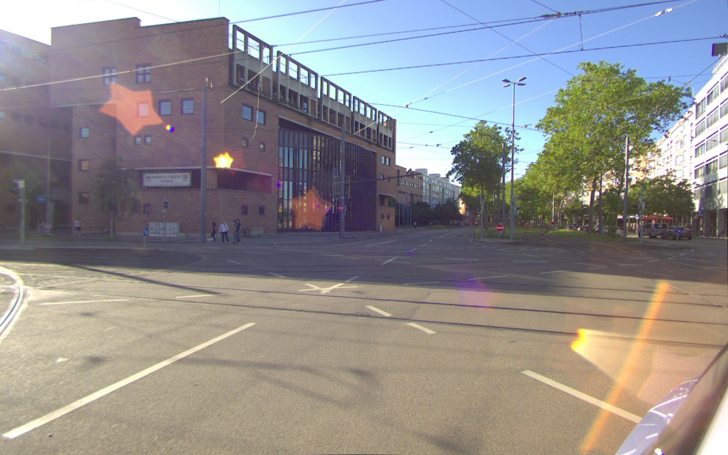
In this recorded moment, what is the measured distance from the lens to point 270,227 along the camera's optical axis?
41.2 metres

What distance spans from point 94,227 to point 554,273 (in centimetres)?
4370

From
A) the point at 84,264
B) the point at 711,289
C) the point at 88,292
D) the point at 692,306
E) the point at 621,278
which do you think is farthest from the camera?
the point at 84,264

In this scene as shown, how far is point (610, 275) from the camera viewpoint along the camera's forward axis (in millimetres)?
10993

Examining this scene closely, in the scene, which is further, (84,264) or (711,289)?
(84,264)

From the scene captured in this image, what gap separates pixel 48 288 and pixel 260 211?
3419cm

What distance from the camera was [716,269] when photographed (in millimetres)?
13244

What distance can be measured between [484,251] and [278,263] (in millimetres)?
11027

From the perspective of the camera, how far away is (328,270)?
37.2 feet

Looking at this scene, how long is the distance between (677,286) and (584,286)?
2345 millimetres

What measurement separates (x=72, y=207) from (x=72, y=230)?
2.29 metres

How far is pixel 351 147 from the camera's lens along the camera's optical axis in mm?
49996

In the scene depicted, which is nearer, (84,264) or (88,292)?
(88,292)

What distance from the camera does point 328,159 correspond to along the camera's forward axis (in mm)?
46695

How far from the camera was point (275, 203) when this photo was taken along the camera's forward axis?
137 ft

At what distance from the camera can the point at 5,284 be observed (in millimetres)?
8322

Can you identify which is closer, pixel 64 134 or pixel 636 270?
pixel 636 270

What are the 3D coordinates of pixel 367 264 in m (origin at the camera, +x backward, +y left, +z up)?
(-13.25, -0.29, -1.40)

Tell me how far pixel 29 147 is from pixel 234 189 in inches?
1041

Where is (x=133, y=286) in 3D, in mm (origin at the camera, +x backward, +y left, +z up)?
(-8282, 4971, -1340)

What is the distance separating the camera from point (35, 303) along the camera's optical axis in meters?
6.61

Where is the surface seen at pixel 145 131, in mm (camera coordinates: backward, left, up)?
(-37393, 21259, 8788)

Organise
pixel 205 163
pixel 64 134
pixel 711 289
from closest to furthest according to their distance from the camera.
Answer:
pixel 711 289, pixel 205 163, pixel 64 134
